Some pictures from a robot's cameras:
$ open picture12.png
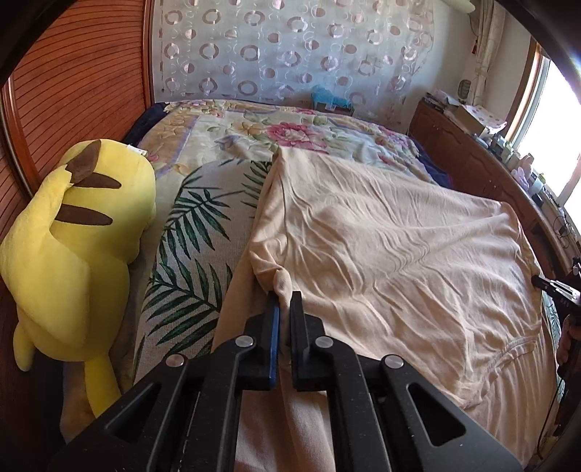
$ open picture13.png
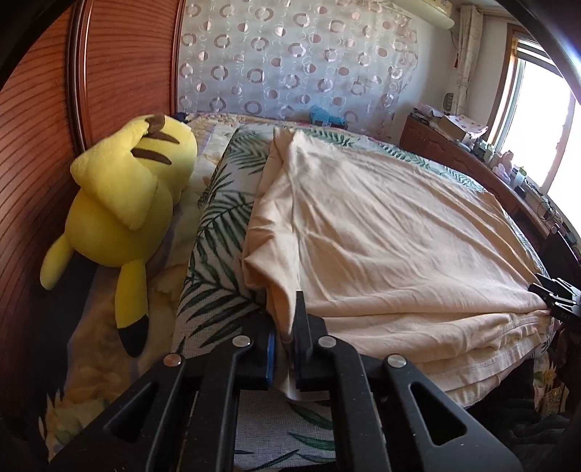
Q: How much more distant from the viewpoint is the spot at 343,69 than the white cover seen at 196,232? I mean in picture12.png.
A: 46.6 inches.
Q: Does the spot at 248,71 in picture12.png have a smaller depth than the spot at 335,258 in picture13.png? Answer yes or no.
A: No.
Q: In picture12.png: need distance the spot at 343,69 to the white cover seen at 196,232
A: 75.0 inches.
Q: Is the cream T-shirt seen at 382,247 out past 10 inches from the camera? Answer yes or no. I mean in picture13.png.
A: No.
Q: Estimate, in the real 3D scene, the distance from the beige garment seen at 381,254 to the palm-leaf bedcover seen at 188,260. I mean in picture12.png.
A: 5.7 inches.
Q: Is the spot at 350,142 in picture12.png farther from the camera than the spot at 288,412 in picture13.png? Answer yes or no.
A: Yes.
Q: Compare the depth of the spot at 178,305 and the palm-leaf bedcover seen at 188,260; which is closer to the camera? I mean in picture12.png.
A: The spot at 178,305.
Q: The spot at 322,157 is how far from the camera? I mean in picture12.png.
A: 8.7 inches.
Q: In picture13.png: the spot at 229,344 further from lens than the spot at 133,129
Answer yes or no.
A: No.
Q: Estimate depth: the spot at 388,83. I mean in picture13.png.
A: 60.6 inches.
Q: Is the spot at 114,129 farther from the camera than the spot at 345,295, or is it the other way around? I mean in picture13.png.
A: The spot at 114,129.
